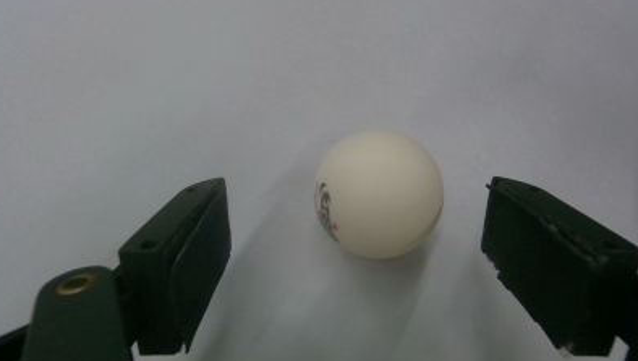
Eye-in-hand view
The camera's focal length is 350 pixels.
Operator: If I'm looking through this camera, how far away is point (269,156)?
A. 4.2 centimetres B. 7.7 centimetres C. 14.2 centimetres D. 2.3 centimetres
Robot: C
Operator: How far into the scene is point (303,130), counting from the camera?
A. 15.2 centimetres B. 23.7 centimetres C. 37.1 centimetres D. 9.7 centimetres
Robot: A
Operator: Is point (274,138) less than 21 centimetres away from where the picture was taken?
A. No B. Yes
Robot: B
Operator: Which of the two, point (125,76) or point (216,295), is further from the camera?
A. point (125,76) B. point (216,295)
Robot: A
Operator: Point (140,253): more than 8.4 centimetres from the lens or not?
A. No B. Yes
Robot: A
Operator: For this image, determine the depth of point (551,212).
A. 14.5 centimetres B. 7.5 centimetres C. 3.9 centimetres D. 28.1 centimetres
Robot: B
